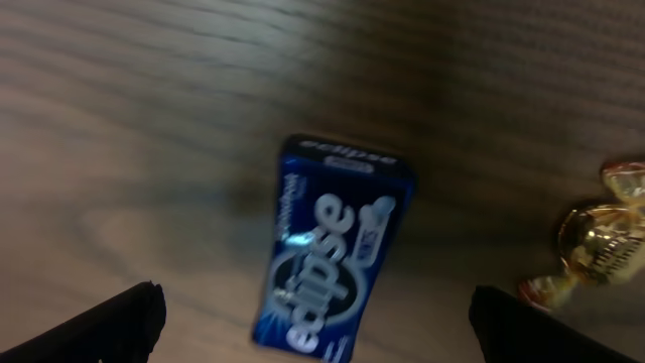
the blue pack at x=333, y=247 height off gripper centerline, wrist view = up by 8 mm
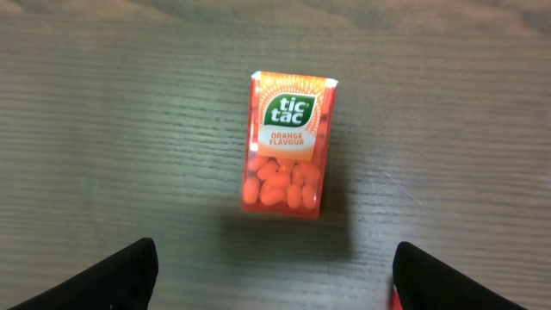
the orange box at x=288, y=141 height off gripper centerline, wrist view = up by 25 mm
